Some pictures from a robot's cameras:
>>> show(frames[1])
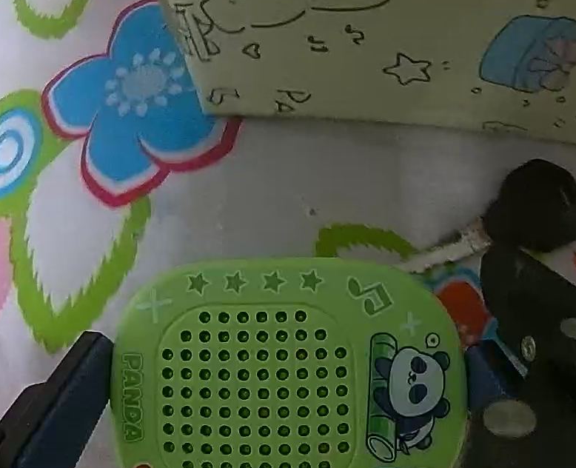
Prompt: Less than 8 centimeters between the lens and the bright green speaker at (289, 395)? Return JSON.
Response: {"result": false}

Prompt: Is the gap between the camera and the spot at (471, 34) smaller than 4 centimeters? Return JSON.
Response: {"result": false}

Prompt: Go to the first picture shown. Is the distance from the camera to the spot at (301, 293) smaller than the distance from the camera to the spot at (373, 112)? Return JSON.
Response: {"result": true}

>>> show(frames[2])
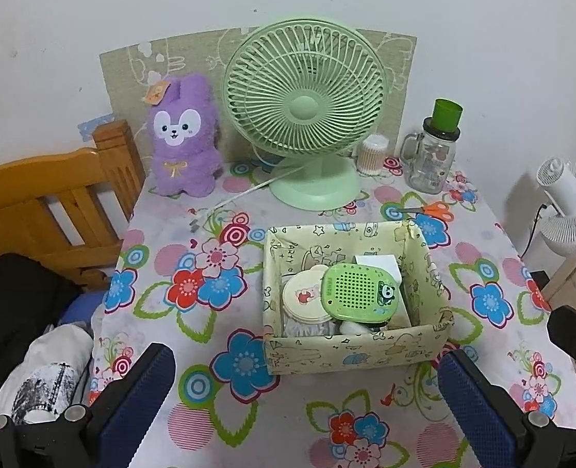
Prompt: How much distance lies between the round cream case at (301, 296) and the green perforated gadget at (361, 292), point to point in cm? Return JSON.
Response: {"result_cm": 7.2}

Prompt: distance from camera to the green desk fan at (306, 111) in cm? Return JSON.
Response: {"result_cm": 37.5}

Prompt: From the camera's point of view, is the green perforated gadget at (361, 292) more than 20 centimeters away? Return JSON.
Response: {"result": true}

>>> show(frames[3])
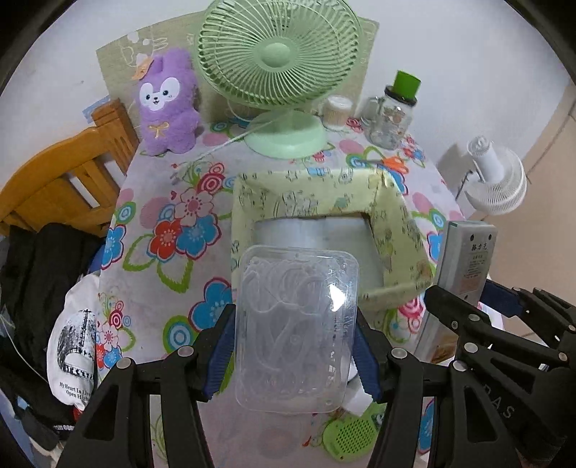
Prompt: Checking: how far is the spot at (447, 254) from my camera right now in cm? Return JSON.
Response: {"result_cm": 11.2}

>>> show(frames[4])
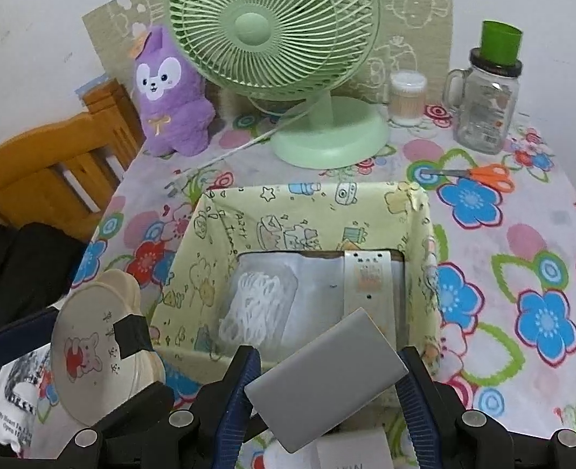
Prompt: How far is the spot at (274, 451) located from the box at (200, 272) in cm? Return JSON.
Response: {"result_cm": 15.9}

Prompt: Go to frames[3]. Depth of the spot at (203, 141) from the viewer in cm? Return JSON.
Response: {"result_cm": 40.6}

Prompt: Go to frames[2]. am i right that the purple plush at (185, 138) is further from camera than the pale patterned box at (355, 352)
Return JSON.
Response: {"result": true}

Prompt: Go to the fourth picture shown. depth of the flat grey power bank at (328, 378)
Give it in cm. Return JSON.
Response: {"result_cm": 9.1}

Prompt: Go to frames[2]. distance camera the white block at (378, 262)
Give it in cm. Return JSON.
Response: {"result_cm": 39.5}

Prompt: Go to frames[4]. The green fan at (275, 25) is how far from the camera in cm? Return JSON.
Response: {"result_cm": 25.3}

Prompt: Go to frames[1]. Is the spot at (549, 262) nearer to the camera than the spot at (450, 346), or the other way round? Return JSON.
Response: {"result": "spot at (450, 346)"}

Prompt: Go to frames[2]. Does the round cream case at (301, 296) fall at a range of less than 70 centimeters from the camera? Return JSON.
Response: {"result": true}

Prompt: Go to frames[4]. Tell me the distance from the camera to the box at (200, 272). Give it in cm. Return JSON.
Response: {"result_cm": 27.6}

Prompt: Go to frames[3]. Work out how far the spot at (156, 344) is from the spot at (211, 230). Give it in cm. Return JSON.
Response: {"result_cm": 18.2}

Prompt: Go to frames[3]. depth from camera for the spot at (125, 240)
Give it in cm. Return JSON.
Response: {"result_cm": 29.4}

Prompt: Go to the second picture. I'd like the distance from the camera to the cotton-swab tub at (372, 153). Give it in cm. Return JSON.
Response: {"result_cm": 59.2}

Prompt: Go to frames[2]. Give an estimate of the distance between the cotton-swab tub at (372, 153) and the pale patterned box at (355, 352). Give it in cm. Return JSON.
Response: {"result_cm": 41.6}

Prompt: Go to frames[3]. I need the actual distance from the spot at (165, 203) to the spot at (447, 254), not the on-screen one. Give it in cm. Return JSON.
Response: {"result_cm": 38.9}

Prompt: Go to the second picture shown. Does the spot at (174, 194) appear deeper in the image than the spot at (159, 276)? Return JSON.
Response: {"result": true}

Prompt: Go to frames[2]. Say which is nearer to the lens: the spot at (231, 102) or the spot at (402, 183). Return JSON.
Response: {"result": "spot at (231, 102)"}

